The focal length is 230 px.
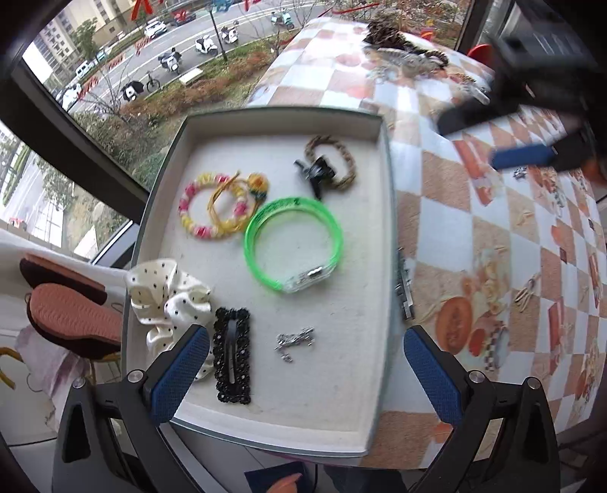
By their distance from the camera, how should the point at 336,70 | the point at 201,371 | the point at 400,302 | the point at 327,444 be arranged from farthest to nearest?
the point at 336,70
the point at 400,302
the point at 201,371
the point at 327,444

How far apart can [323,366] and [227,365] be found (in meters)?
0.074

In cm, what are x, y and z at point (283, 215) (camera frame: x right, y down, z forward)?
(-1.9, -3.7, 19.7)

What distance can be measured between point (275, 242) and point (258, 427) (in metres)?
0.157

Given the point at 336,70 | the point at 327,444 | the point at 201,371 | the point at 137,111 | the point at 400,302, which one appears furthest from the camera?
the point at 137,111

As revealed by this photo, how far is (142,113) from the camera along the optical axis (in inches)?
72.56

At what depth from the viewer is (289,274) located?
0.606ft

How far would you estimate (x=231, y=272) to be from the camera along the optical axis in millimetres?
187

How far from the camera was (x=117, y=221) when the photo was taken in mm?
1213

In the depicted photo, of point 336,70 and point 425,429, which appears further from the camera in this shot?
point 336,70

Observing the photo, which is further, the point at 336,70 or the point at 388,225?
the point at 336,70

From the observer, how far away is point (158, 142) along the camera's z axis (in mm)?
1658

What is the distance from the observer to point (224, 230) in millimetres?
185

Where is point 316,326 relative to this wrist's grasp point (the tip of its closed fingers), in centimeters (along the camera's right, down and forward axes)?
(0.8, 1.7, 4.4)

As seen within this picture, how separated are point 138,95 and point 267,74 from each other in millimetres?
3558

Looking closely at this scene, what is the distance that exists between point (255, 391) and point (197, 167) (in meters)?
0.224

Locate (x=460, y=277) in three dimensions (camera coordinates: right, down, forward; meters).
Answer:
(0.144, 0.017, 0.184)

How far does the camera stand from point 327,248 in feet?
0.620

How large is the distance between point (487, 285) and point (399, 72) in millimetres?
337

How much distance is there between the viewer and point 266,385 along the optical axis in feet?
0.540

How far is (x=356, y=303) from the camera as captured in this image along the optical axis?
17.8 cm

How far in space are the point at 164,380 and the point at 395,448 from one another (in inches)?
7.84

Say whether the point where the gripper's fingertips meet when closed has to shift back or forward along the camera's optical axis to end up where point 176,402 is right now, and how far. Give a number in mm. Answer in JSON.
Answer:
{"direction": "back", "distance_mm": 63}

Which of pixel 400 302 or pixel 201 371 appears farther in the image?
pixel 400 302

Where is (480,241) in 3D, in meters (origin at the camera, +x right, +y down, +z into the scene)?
(0.178, -0.019, 0.191)

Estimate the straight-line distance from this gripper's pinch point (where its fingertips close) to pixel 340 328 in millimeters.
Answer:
55

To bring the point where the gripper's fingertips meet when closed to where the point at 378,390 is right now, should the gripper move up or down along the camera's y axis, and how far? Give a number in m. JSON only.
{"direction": "down", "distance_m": 0.054}
